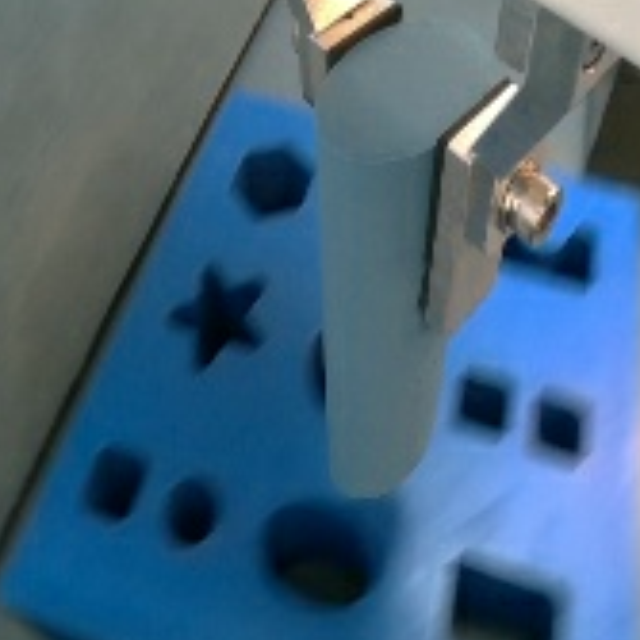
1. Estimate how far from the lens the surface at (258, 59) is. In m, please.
approximately 0.449 metres
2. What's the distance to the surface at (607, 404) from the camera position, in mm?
approximately 250 millimetres
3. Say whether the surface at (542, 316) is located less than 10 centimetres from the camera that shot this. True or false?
false
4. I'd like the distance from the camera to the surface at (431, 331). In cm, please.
approximately 14.8 centimetres
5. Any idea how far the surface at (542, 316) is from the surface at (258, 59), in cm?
approximately 26.9 centimetres
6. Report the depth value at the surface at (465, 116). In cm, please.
approximately 11.9 centimetres
